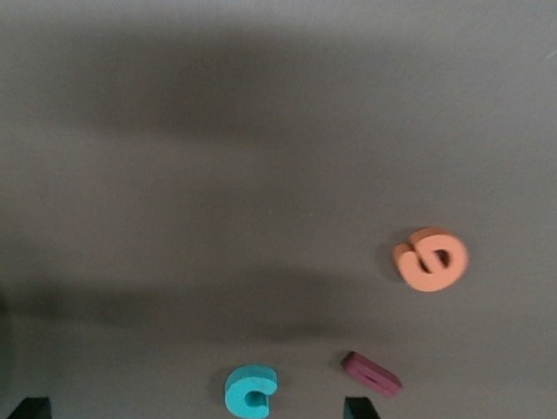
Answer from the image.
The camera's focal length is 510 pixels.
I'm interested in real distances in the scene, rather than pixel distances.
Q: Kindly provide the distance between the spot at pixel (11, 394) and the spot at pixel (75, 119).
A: 12.9 centimeters.
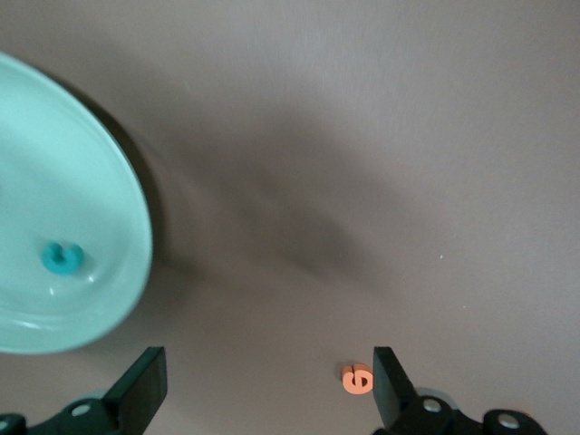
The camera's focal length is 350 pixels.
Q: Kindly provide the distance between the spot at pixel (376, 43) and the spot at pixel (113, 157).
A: 17.3 centimeters.
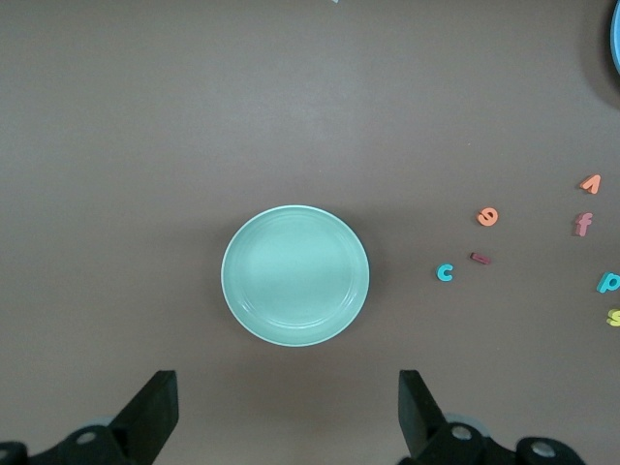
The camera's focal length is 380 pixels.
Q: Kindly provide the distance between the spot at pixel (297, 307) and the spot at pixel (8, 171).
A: 42.4 centimeters.
